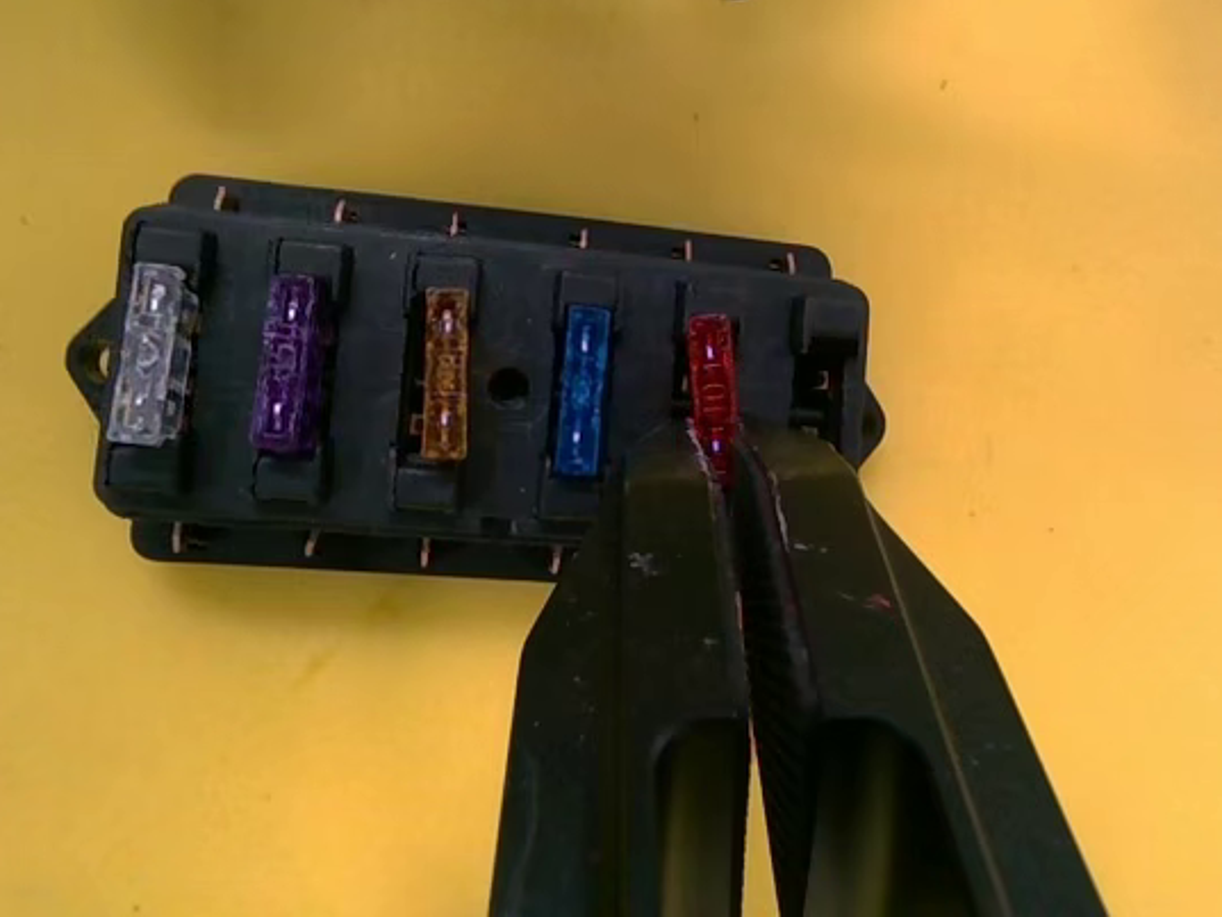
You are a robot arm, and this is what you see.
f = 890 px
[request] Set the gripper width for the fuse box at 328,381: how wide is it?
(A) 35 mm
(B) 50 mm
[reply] B
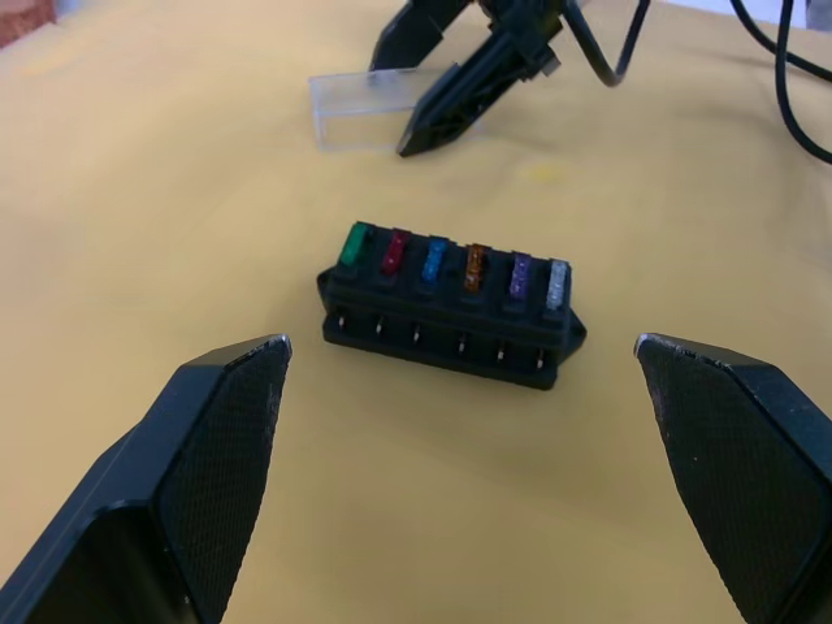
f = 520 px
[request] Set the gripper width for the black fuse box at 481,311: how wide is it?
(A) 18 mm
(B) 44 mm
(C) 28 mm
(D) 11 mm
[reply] B
